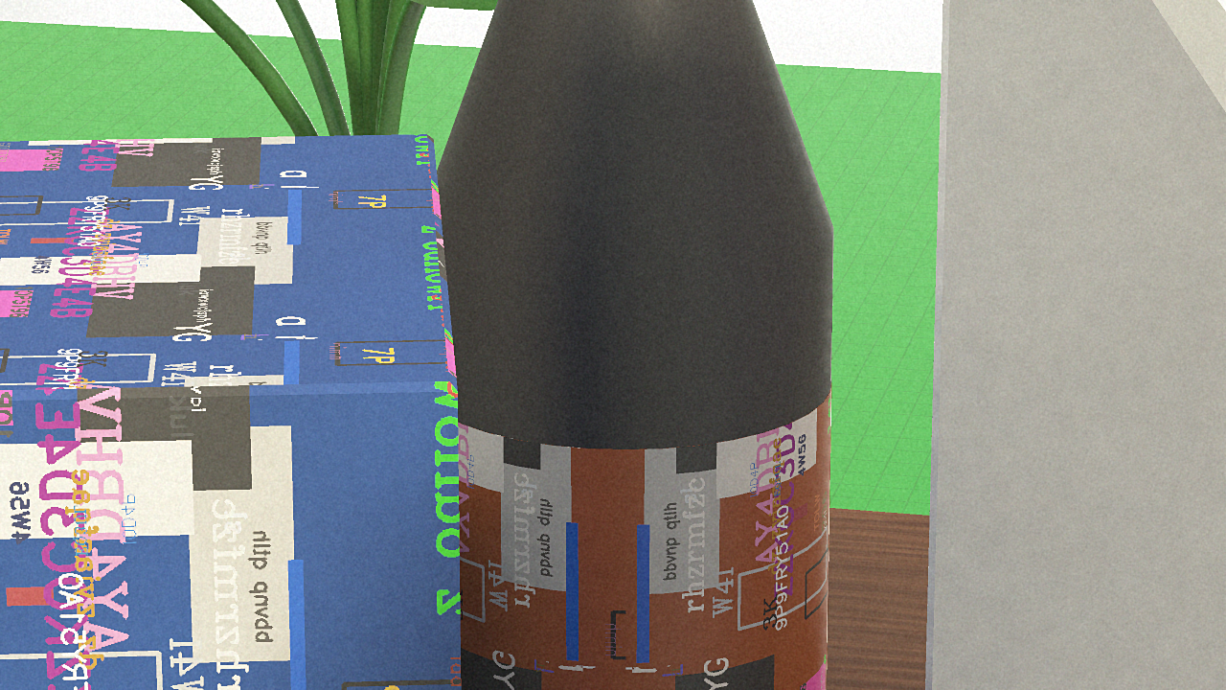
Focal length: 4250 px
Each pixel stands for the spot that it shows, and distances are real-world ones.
### Distance of the point at x=776, y=373 relative to the point at x=39, y=539?
19.6 cm

### how far away is the point at x=667, y=380 from the point at x=451, y=624
16.8 cm

### Please give distance of the point at x=308, y=374 from the point at x=1057, y=681.
12.0 cm

### Taking the point at x=39, y=539 as the reference, how far behind it is the point at x=1057, y=681 in depth?
8.1 cm

### From where this photo was taken, how far away is the point at x=667, y=380?
58.7 cm

### What depth does the camera see the point at x=776, y=373 at?
59.5 cm

### Are the camera and the point at x=308, y=374 less than 100 cm apart? (yes/no)
yes

### is the point at x=451, y=624 nearer to camera compared to the point at x=504, y=227
(yes/no)
yes

